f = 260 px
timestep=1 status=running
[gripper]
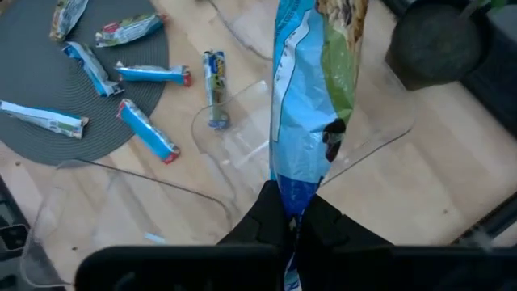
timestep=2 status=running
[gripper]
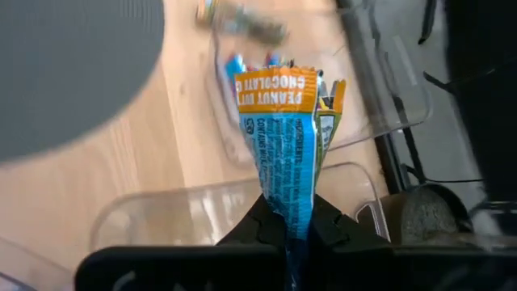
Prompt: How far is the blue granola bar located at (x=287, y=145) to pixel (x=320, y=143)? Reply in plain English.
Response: The direct distance between the blue granola bar located at (x=287, y=145) and pixel (x=320, y=143) works out to 1.0 centimetres.

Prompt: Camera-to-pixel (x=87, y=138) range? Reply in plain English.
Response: The camera sees pixel (x=87, y=138) at a depth of 27.5 centimetres.

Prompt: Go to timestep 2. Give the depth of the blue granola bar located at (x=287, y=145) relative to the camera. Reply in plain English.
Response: From where the picture was taken, the blue granola bar located at (x=287, y=145) is about 7.0 centimetres away.

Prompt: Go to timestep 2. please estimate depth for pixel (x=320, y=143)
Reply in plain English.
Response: The camera is separated from pixel (x=320, y=143) by 7.2 centimetres.

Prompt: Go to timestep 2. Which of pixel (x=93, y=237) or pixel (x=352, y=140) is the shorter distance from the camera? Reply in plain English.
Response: Between pixel (x=93, y=237) and pixel (x=352, y=140), the one closer to the camera is pixel (x=93, y=237).

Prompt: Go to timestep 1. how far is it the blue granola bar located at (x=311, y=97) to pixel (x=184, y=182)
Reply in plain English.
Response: The blue granola bar located at (x=311, y=97) and pixel (x=184, y=182) sit about 39.5 centimetres from each other.

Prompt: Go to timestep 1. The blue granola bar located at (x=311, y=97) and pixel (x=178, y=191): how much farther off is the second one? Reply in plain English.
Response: Subtracting the depth of the blue granola bar located at (x=311, y=97) from that of pixel (x=178, y=191) gives 36.1 centimetres.

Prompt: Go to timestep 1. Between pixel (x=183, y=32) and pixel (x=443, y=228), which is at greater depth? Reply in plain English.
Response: Of pixel (x=183, y=32) and pixel (x=443, y=228), the one sitting further away is pixel (x=183, y=32).

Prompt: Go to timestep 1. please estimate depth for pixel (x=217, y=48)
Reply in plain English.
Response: In camera coordinates, pixel (x=217, y=48) has a depth of 46.0 centimetres.

